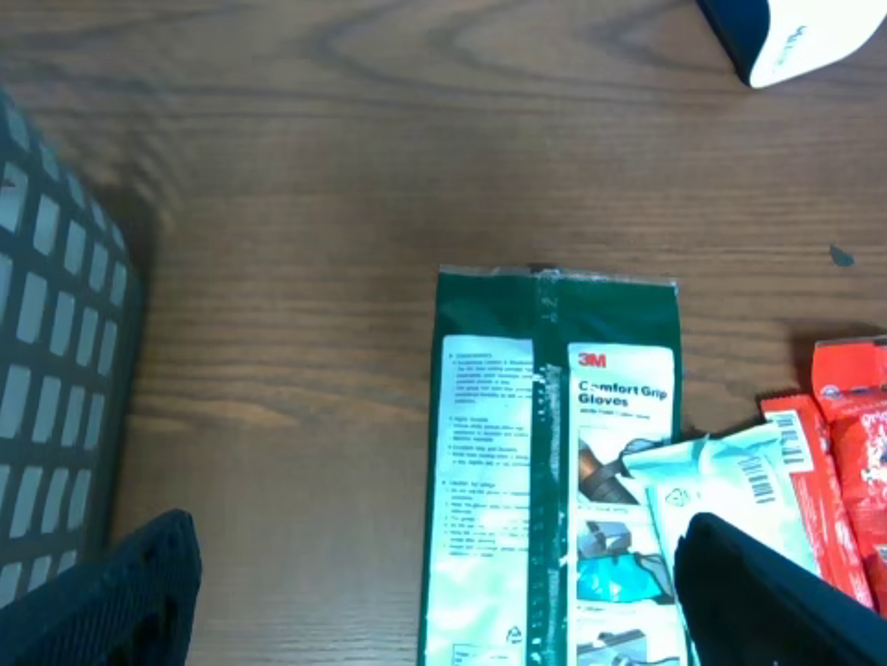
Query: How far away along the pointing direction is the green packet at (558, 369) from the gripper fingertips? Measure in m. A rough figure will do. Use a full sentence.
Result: Along the tool axis, the green packet at (558, 369) sits beyond the tool tip by 0.22 m.
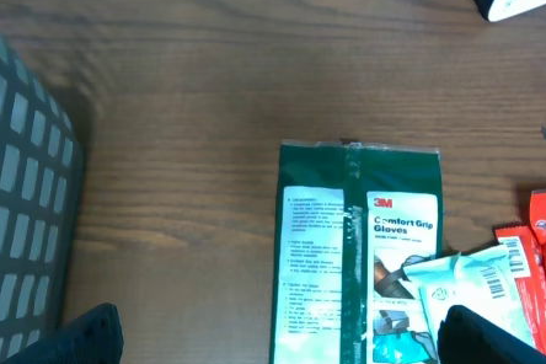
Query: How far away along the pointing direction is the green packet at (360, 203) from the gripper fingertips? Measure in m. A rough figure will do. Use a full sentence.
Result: Along the tool axis, the green packet at (360, 203) sits beyond the tool tip by 0.22 m.
